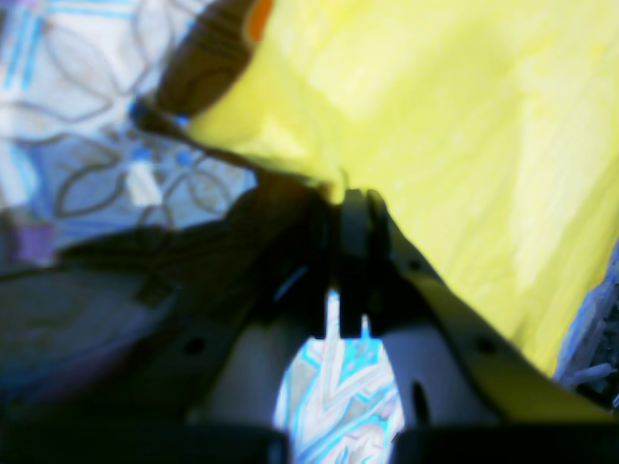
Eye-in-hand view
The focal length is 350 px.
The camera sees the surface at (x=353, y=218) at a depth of 97 mm.
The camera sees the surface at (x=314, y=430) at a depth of 144 mm.
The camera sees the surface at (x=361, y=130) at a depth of 119 mm.
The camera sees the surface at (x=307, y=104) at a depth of 102 mm.
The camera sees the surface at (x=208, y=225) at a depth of 93 mm.
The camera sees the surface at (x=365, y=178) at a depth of 128 mm.
